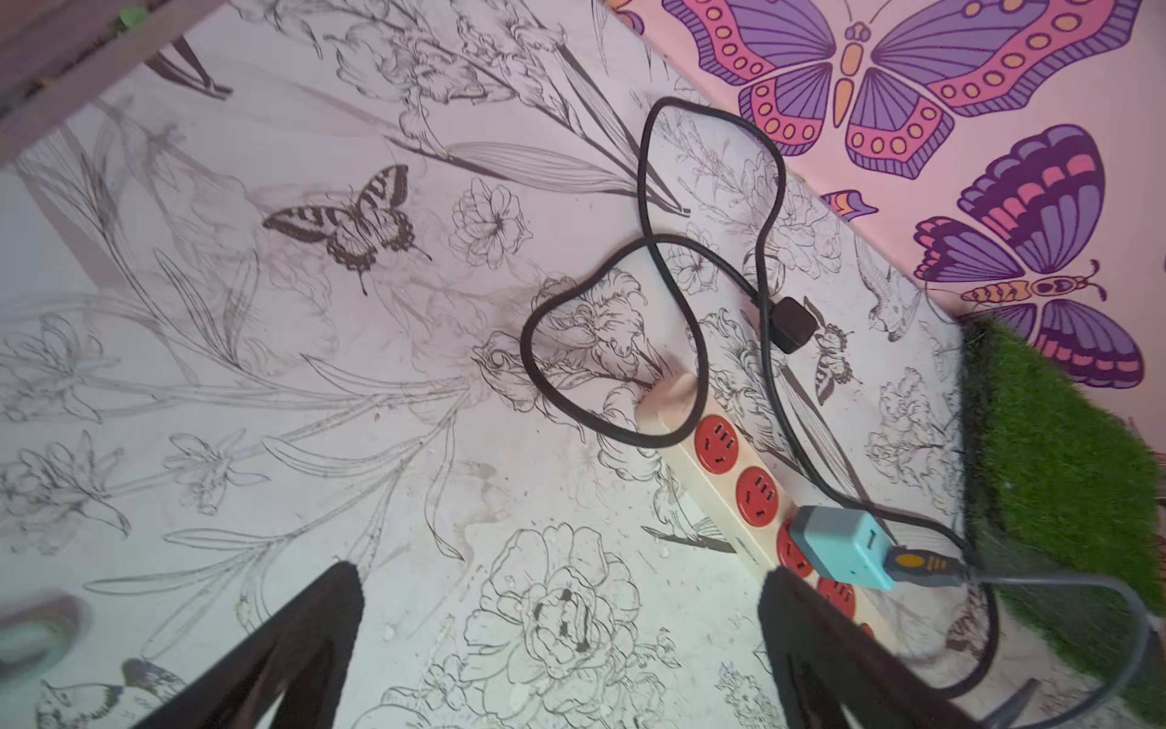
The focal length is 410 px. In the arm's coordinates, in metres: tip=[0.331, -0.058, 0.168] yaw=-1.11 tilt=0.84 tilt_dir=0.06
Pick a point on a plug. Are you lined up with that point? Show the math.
Plug: pixel (840, 537)
Where the gripper would land if lowered straight down: (456, 528)
Offset right in the picture ≈ 0.215 m
Offset up in the picture ≈ -0.007 m
Picture right, in the arm's axes = (cos(yaw), sin(yaw)) = (cos(-1.11), sin(-1.11)) = (0.445, -0.896)
Picture up, in the arm's axes = (-sin(yaw), cos(yaw)) = (0.896, 0.445)
Move = offset right × picture right + offset up × picture up = 0.215 × (0.445, -0.896) + (-0.007) × (0.896, 0.445) = (0.089, -0.196) m
New position = tip + move = (0.331, -0.058) + (0.089, -0.196) = (0.420, -0.254) m
Distance to move = √(0.089² + (-0.196)²) = 0.215 m
Lined up (within 0.02 m)? 0.215 ≥ 0.02, so no
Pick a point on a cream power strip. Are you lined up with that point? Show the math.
Cream power strip: pixel (738, 494)
Where the gripper would land if lowered straight down: (456, 528)
Offset right in the picture ≈ 0.181 m
Offset up in the picture ≈ 0.016 m
Picture right, in the arm's axes = (cos(yaw), sin(yaw)) = (cos(-1.11), sin(-1.11)) = (0.445, -0.896)
Picture up, in the arm's axes = (-sin(yaw), cos(yaw)) = (0.896, 0.445)
Move = offset right × picture right + offset up × picture up = 0.181 × (0.445, -0.896) + 0.016 × (0.896, 0.445) = (0.095, -0.155) m
New position = tip + move = (0.331, -0.058) + (0.095, -0.155) = (0.426, -0.213) m
Distance to move = √(0.095² + (-0.155)²) = 0.182 m
Lined up (within 0.02 m)? 0.182 ≥ 0.02, so no
